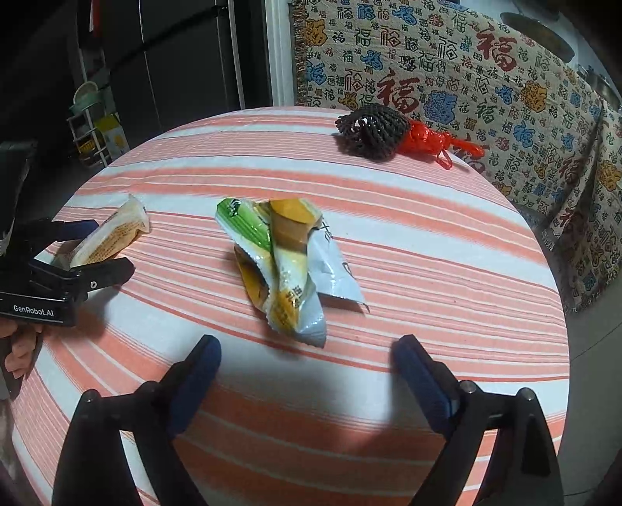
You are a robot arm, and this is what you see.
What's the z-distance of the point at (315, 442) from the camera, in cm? 8.7
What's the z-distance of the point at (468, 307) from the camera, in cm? 12.5
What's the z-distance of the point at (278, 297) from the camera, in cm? 8.6
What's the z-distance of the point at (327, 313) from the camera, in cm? 12.7
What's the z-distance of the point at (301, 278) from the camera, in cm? 8.7
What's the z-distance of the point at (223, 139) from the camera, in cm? 28.4
